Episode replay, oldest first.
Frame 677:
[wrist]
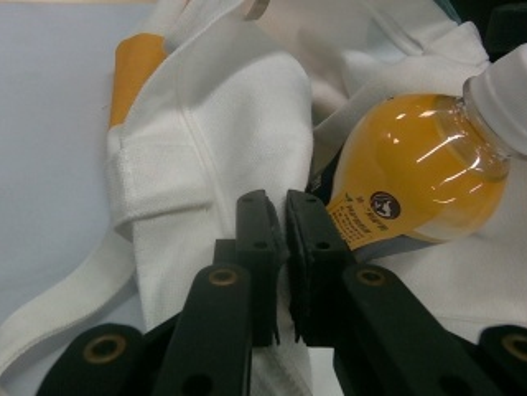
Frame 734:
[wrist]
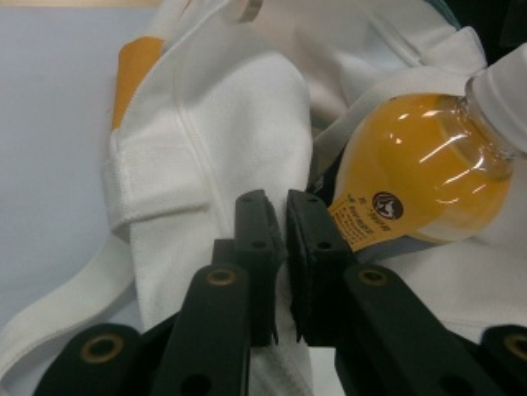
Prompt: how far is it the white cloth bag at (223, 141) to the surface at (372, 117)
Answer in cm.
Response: 5.6

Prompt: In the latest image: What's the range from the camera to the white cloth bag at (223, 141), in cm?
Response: 13.4

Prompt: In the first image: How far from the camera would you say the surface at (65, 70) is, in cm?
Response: 22.5

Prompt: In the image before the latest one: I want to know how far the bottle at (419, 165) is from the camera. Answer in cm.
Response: 11.9

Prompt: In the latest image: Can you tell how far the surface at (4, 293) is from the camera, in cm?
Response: 16.1

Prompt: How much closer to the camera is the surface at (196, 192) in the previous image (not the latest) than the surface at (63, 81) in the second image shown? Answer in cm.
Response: 9.3

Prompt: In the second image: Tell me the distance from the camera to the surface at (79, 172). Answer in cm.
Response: 20.2

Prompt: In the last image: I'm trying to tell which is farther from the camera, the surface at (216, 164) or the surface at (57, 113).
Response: surface at (57, 113)

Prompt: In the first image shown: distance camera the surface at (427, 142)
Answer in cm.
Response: 11.9

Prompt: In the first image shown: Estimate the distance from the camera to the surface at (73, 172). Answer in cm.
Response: 19.9

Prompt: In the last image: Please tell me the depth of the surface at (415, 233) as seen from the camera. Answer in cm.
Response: 12.8

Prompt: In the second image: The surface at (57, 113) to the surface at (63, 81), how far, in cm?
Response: 2.6

